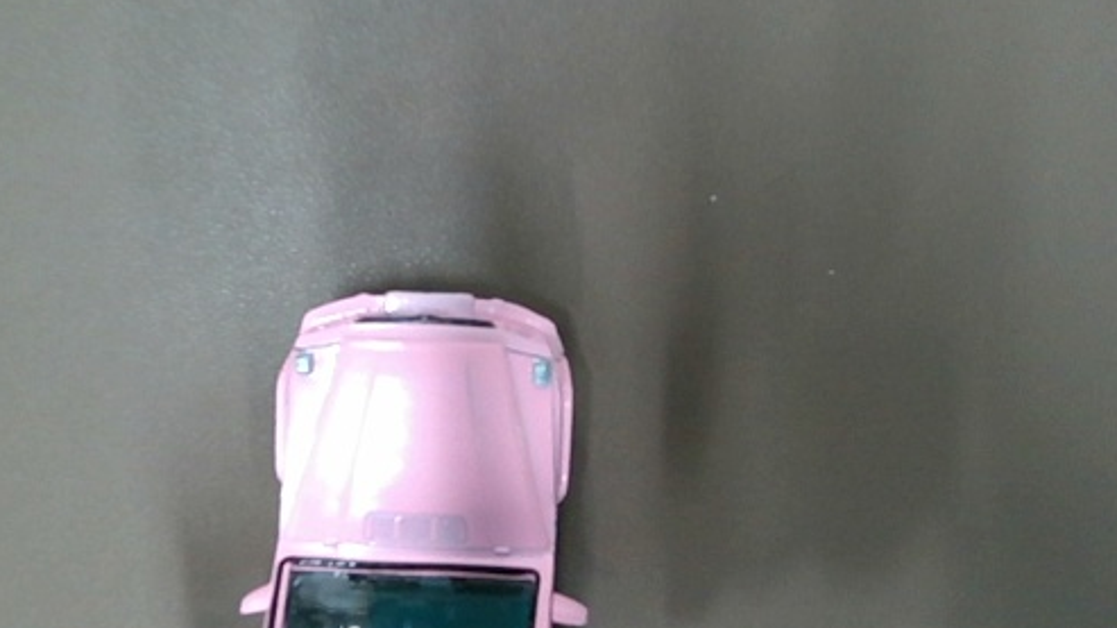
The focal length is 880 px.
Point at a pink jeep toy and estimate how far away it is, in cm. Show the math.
Location: (411, 606)
Edge pixels: (263, 586), (553, 586)
Apparent size = 553 - 263 = 290 px
Physical size ≈ 4.4 cm
Distance = focal length * physical size / apparent size = 880 * 4.4 / 290 = 13.4 cm
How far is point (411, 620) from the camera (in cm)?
12.9
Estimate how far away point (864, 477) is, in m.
0.158
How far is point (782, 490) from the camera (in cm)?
15.9
